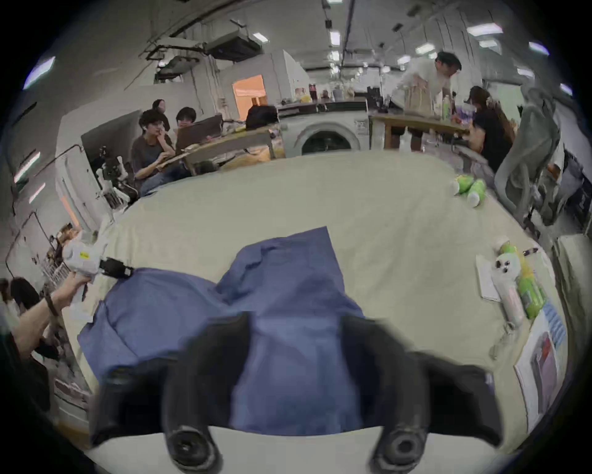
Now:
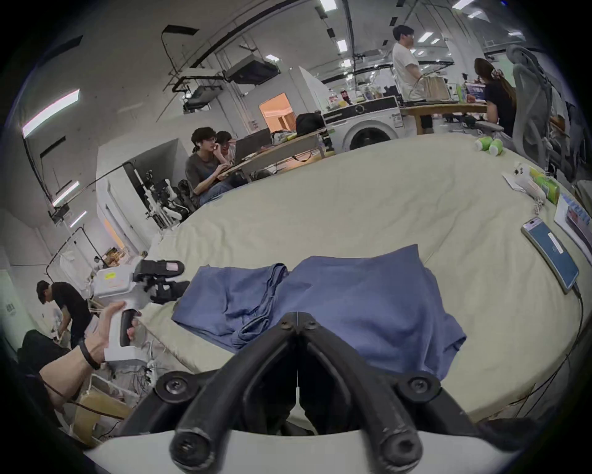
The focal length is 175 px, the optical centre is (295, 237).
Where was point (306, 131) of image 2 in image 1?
[257, 125]
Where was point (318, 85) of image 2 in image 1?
[298, 73]
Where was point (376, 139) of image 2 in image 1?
[337, 143]
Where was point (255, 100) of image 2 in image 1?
[229, 77]
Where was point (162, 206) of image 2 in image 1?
[112, 186]
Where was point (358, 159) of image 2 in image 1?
[293, 177]
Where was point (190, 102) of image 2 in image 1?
[162, 72]
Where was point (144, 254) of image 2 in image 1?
[95, 234]
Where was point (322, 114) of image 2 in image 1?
[277, 108]
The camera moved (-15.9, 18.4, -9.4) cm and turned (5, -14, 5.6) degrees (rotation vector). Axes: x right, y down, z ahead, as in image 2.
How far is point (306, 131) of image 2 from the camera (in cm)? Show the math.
Match in image 1: (257, 125)
Lens distortion: too large to triangulate
Estimated depth ≈ 119.1 cm
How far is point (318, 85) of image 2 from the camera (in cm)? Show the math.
Match in image 1: (298, 73)
Lens distortion: too large to triangulate
Estimated depth ≈ 529.0 cm
